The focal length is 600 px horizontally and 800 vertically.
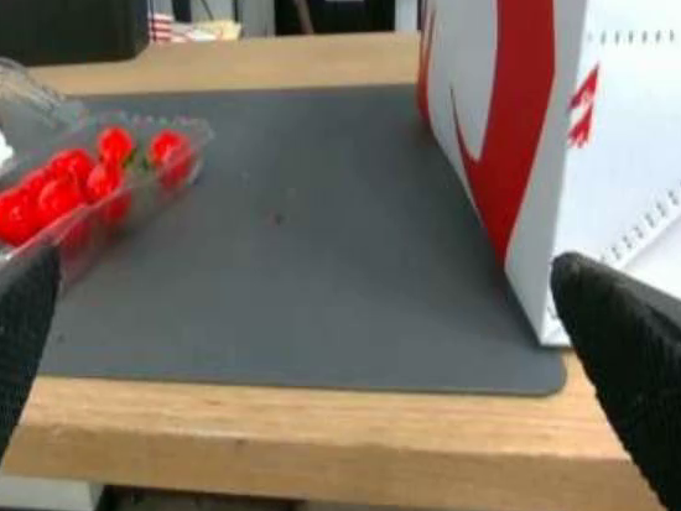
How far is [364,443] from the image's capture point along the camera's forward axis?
0.717 ft

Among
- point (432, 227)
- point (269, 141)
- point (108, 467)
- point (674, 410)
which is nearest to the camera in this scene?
point (674, 410)

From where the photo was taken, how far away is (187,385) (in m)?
0.24

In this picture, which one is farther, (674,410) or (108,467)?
(108,467)

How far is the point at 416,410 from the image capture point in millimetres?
233

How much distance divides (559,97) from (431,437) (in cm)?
10.2

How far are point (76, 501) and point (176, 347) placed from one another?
1061 mm

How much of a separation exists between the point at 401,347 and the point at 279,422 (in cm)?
6.4

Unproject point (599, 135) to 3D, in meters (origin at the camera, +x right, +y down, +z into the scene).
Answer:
(0.088, -0.031, 0.222)

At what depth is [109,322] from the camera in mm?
276

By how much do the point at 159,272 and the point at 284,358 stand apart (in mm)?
96

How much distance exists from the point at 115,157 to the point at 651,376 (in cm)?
36.6

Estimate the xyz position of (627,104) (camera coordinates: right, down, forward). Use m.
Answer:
(0.095, -0.038, 0.218)

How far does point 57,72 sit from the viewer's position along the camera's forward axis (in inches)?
28.26

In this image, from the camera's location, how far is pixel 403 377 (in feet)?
0.81

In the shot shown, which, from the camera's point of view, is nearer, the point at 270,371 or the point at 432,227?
the point at 270,371

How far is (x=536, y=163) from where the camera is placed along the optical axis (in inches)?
9.77

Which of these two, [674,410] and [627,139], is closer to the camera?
[674,410]

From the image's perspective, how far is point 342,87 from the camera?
60.5 centimetres

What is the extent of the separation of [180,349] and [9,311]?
168 mm

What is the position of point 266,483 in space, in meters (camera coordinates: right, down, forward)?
(-0.028, 0.063, 0.222)

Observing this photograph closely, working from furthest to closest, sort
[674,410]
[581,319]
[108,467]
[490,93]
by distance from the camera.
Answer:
[490,93], [108,467], [581,319], [674,410]

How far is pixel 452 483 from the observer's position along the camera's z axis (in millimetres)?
221
